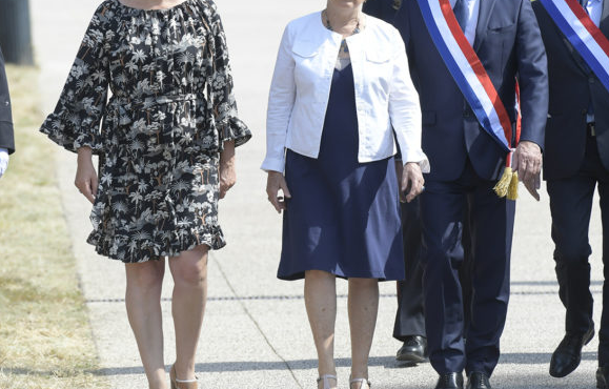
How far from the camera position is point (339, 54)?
1252 centimetres

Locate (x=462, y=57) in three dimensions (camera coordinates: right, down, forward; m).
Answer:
(0.65, -0.56, 12.76)

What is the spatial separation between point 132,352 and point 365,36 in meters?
2.93

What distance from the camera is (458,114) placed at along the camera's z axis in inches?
505

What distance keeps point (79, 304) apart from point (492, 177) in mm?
4833

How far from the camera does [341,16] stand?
1253cm

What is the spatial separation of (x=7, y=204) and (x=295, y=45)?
10.8 meters

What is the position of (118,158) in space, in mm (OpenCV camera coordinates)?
(-722, -141, 12111)

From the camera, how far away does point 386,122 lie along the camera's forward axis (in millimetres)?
12551

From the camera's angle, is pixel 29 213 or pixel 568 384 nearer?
pixel 568 384

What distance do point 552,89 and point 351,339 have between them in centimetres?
155

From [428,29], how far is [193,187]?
4.58 feet

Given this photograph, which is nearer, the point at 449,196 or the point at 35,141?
the point at 449,196

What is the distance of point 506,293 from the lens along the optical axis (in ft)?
42.5

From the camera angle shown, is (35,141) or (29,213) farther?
(35,141)

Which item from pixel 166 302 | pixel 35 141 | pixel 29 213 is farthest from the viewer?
pixel 35 141

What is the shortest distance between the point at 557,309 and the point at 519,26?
3.85 meters

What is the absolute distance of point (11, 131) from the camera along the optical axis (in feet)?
42.0

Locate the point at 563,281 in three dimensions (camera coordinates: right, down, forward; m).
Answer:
(1.15, 0.39, 13.85)

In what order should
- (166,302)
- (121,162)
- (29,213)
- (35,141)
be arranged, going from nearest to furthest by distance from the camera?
(121,162)
(166,302)
(29,213)
(35,141)

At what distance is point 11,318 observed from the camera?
54.0ft

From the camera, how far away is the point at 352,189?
12477mm

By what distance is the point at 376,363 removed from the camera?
47.3ft
